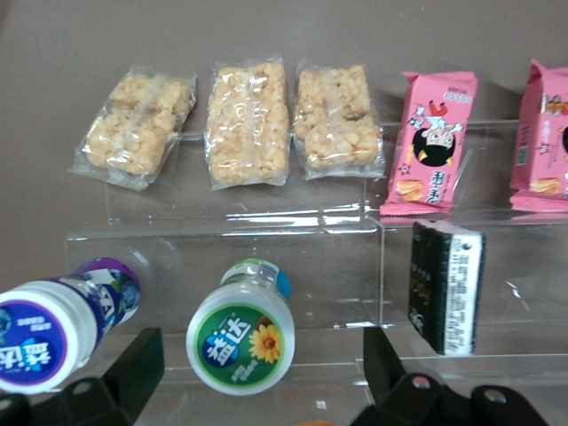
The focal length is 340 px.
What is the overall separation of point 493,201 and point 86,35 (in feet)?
1.38

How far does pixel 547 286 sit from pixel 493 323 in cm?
6.5

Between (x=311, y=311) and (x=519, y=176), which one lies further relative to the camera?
(x=311, y=311)

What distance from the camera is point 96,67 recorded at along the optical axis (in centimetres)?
32.3

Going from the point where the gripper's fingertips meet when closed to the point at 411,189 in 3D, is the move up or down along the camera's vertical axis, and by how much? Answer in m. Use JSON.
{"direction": "up", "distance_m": 0.072}

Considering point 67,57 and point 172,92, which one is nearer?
point 172,92

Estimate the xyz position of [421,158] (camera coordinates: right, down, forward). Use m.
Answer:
(0.103, -0.043, 0.263)

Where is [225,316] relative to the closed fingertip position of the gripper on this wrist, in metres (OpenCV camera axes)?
(-0.021, -0.002, 0.014)

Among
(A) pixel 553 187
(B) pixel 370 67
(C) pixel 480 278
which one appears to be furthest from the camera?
(B) pixel 370 67

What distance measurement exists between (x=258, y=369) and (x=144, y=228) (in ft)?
0.70

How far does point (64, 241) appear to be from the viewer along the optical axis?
1.100 ft

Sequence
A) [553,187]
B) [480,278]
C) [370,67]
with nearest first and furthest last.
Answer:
1. [480,278]
2. [553,187]
3. [370,67]

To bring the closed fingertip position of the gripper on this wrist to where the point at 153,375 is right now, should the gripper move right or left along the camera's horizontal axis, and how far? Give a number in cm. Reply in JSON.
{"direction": "left", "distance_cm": 4.2}

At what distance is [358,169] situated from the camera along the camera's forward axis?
0.905ft

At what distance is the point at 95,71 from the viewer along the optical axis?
32.3cm

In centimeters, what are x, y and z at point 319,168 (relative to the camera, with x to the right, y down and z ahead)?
(2.6, -3.7, 27.7)

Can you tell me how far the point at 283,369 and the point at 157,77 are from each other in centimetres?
26.9

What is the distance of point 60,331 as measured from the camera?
0.17 meters

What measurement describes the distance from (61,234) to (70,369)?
0.680 feet

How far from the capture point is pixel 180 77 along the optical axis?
0.32 meters

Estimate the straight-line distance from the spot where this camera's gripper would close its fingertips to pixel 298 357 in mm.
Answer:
204

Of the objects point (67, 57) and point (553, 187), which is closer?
point (553, 187)

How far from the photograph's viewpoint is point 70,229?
1.098 ft

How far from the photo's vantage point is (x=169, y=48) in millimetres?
321

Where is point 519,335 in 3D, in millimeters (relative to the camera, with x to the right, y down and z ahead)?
(232, 123, 339)

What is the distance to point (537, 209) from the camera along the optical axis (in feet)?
0.90

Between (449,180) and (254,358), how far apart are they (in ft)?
0.65
